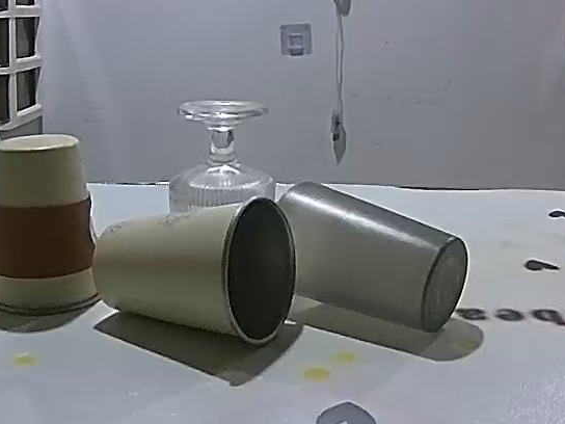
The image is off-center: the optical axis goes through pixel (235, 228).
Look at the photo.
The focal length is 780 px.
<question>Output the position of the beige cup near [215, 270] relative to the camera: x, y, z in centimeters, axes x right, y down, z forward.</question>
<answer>(-0.6, -0.3, 40.3)</answer>
